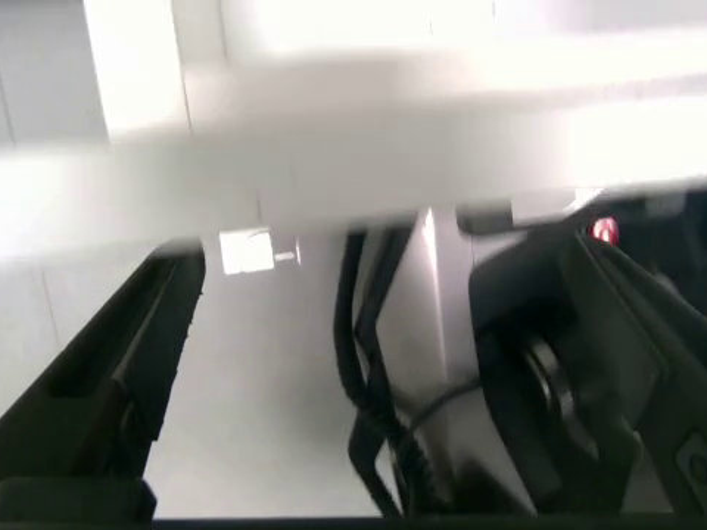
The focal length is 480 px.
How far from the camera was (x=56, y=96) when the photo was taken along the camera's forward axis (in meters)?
0.565

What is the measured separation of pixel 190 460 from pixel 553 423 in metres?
0.460

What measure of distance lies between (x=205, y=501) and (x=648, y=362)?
2.276ft

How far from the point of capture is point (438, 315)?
15.74 inches

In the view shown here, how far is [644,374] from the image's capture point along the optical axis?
0.303 feet

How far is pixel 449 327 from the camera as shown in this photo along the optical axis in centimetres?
40.4

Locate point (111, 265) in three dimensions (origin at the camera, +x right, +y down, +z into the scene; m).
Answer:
(-0.309, 0.002, 0.610)

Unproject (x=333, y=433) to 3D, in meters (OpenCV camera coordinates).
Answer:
(-0.029, 0.239, 0.677)

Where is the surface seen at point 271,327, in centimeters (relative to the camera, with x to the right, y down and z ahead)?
(-10.8, 8.3, 63.2)

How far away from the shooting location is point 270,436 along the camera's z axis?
0.657 m

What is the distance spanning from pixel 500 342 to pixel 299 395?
0.305 metres

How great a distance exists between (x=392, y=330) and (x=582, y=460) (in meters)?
0.246

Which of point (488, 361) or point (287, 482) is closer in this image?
point (488, 361)

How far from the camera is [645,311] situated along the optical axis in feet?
0.315

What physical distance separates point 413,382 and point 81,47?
21.14 inches

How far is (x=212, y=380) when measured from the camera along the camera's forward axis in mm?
627

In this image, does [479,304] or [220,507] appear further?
[220,507]

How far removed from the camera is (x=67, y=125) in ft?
1.878

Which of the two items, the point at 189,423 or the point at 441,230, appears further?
the point at 189,423

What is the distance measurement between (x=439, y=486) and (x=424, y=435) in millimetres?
51

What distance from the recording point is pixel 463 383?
1.374ft
